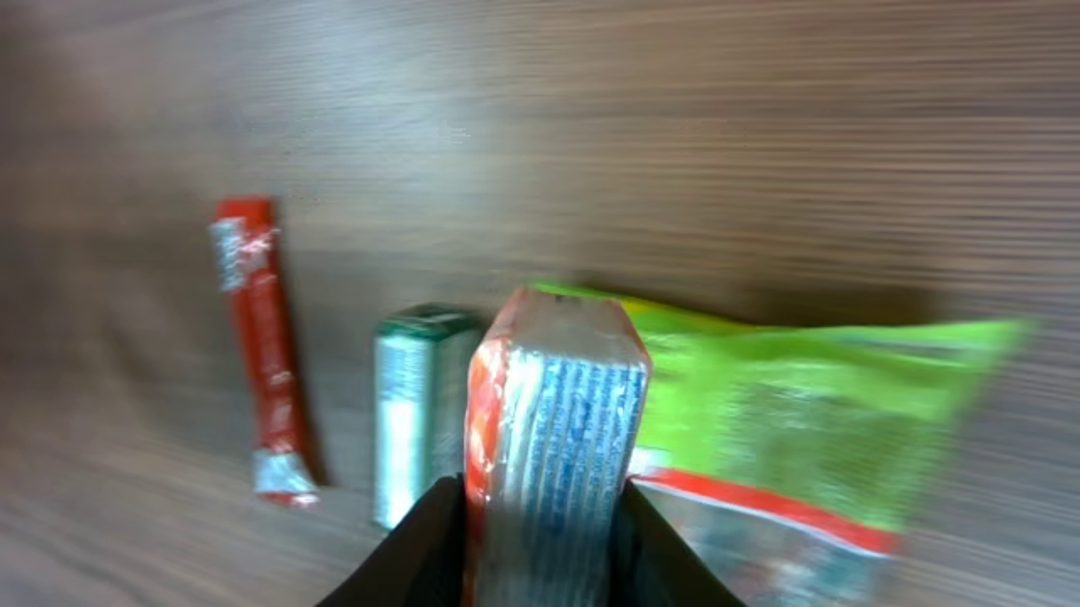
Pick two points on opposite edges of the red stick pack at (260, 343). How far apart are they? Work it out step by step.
Physical size ~ 15.5 cm
Edge pixels: (239, 197), (285, 504)
Size in pixels = sqrt((285 - 239)**2 + (504 - 197)**2) = 310 px
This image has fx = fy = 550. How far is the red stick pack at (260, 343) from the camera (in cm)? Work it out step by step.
Distance from the camera = focal length * physical size / size in pixels = 550 * 15.5 / 310 = 27.5 cm
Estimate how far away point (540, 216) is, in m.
0.211
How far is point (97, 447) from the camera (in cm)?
34.1
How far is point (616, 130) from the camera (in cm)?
19.4
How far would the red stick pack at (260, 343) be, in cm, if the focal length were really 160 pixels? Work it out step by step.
Distance from the camera = focal length * physical size / size in pixels = 160 * 15.5 / 310 = 8.0 cm
